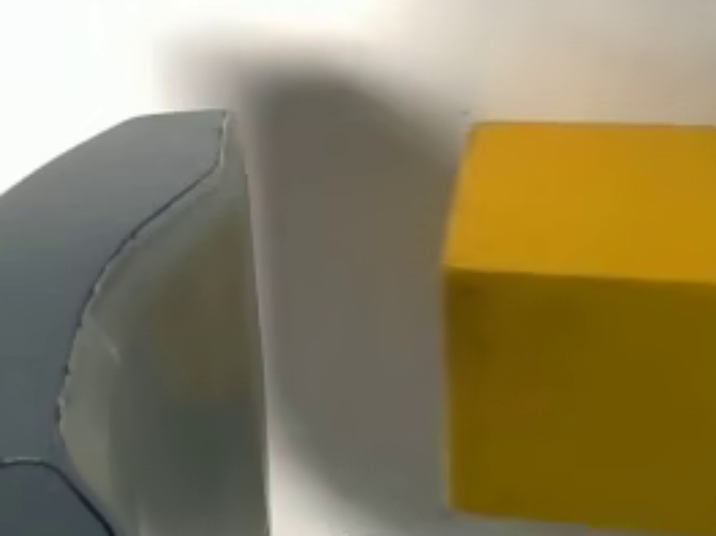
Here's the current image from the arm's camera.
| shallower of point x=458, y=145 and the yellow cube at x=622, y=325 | the yellow cube at x=622, y=325 |
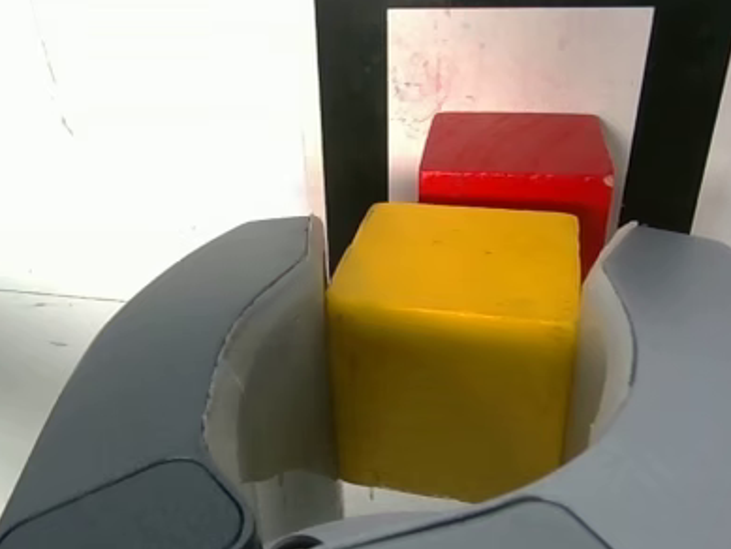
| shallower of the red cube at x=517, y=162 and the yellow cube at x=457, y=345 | the yellow cube |
